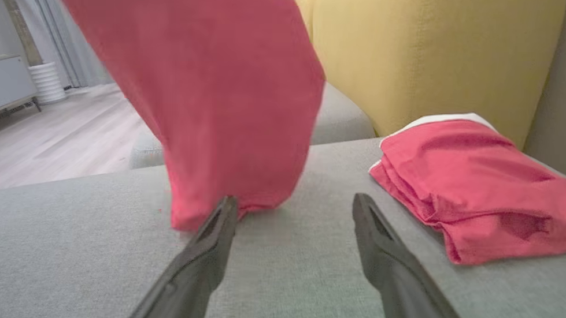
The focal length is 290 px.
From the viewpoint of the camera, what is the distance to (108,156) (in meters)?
1.44

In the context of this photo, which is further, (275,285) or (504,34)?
(504,34)

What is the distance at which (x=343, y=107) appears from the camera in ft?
2.21

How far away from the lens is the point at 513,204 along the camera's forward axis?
0.21 m

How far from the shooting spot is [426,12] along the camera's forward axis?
491mm

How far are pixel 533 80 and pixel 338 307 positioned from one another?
1.999 ft

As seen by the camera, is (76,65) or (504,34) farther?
(76,65)

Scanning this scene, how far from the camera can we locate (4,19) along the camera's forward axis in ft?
8.71

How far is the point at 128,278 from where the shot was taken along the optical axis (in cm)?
21.4

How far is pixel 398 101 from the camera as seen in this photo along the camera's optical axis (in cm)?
58.4

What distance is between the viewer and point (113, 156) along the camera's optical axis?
1.44 meters

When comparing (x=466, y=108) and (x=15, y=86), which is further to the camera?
(x=15, y=86)

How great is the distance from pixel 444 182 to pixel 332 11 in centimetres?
96.1

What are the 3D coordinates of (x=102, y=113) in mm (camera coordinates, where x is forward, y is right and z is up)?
(2233, -1380, 342)

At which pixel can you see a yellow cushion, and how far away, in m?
(429, 37), 0.501 m

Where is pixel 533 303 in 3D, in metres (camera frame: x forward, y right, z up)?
(0.167, 0.161, -0.093)

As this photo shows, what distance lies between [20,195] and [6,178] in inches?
55.01

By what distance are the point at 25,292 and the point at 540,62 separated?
78.6 cm
